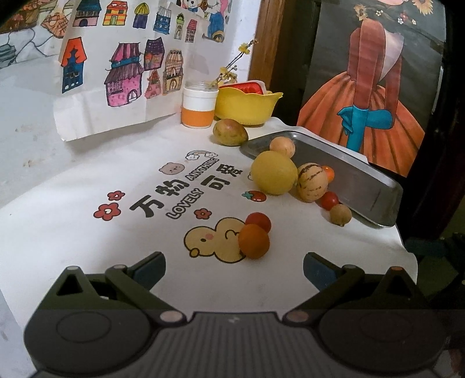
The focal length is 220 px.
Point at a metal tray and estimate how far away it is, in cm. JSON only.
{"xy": [360, 187], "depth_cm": 35.1}
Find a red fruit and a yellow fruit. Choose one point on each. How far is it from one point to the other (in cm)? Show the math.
Red fruit: pixel (260, 219), depth ~ 20.9 cm
Yellow fruit: pixel (273, 171), depth ~ 26.5 cm
Offset across the image ~ 6.0 cm
Depth offset = 26.5 - 20.9 = 5.6 cm
Straight-line distance = sqrt(offset across the image**2 + depth offset**2) = sqrt(6.0**2 + 5.6**2) = 8.2 cm
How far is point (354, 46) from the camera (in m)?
0.60
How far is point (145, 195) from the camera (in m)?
0.24
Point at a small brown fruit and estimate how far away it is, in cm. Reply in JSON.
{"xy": [339, 214], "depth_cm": 24.6}
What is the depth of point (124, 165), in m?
0.29
